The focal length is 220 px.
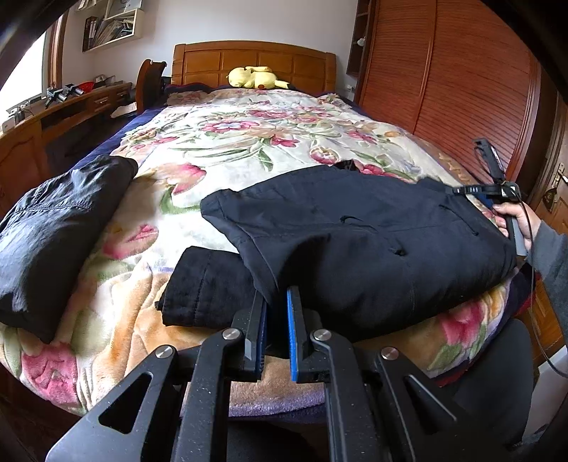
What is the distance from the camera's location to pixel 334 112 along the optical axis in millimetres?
1092

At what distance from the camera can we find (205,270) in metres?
0.137

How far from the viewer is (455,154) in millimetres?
740

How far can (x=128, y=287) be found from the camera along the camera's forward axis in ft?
0.567

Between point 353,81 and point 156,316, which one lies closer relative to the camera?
point 156,316

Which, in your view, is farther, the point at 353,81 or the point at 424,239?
the point at 353,81

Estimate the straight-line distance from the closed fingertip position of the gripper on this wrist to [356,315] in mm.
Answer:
54

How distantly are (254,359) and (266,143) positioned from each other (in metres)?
0.572

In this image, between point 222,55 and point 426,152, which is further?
point 222,55

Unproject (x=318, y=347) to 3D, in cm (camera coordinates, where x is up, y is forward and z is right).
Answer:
(-3.9, 7.2, 1.5)

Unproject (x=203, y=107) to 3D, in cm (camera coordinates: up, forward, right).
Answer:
(68.1, 94.1, -37.8)

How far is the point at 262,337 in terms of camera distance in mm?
79

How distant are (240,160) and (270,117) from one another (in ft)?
1.810

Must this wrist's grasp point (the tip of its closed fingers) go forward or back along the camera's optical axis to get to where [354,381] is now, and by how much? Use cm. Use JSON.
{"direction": "back", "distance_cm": 7.7}

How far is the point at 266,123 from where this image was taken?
0.726 meters

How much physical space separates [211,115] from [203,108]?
196 millimetres

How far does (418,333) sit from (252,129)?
0.684 metres

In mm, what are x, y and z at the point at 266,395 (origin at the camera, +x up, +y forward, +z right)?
(-109, 125, -7)

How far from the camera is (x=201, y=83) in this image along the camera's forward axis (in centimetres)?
122.0

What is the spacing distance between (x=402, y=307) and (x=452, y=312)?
14.0 cm

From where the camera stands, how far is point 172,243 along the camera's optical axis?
0.245 metres

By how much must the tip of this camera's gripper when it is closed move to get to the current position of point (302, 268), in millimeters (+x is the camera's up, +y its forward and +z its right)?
(17, 4, 16)

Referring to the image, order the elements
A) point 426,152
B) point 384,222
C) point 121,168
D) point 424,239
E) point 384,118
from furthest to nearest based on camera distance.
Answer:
point 384,118
point 426,152
point 121,168
point 384,222
point 424,239

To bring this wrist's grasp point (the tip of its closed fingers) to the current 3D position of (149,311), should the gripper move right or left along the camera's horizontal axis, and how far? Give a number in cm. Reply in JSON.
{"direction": "left", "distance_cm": 10.5}

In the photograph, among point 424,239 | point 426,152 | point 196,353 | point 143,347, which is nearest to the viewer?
point 196,353

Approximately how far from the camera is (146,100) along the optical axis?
35.15 inches

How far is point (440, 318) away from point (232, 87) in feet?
5.467
